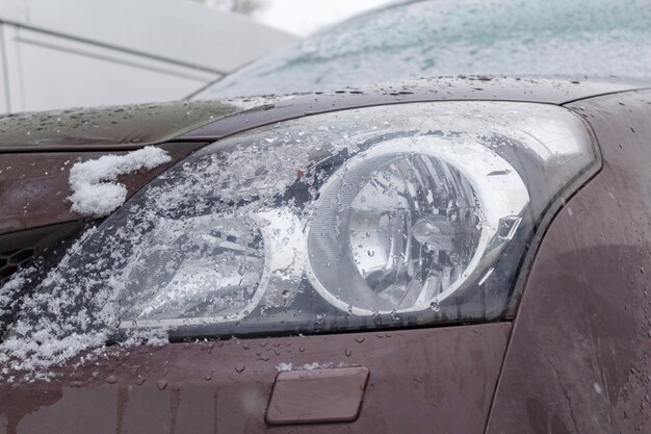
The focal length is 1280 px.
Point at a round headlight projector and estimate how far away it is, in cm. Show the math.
Location: (411, 224)
Edge pixels: (307, 274), (515, 172)
Size in pixels = √((515 − 307)² + (274 − 172)²) = 232 px
Physical size ≈ 21.0 cm
Distance from the camera = focal length × physical size ÷ size in pixels = 1280 × 21.0 ÷ 232 = 115.9 cm
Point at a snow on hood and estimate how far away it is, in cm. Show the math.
Location: (105, 177)
Edge pixels: (71, 206), (161, 149)
Size in pixels = √((161 − 71)² + (206 − 149)²) = 107 px
Physical size ≈ 10.0 cm
Distance from the camera = focal length × physical size ÷ size in pixels = 1280 × 10.0 ÷ 107 = 119.6 cm
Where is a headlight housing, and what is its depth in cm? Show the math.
Location: (336, 222)
Edge pixels: (41, 288), (598, 168)
Size in pixels = √((598 − 41)² + (288 − 168)²) = 570 px
Physical size ≈ 52.0 cm
Distance from the camera = focal length × physical size ÷ size in pixels = 1280 × 52.0 ÷ 570 = 116.8 cm
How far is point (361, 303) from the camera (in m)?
1.14
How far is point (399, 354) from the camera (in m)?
1.10
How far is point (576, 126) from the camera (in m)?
1.24
